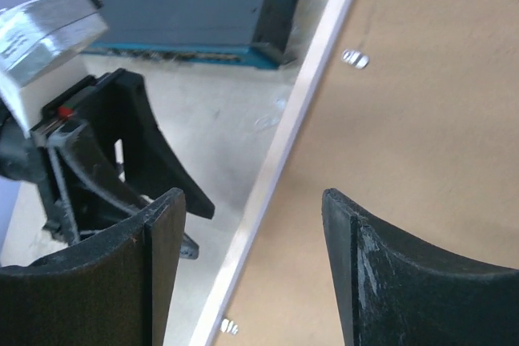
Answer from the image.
the brown backing board at pixel (444, 134) depth value: 21.6 cm
lateral correction for the brown backing board at pixel (444, 134): right
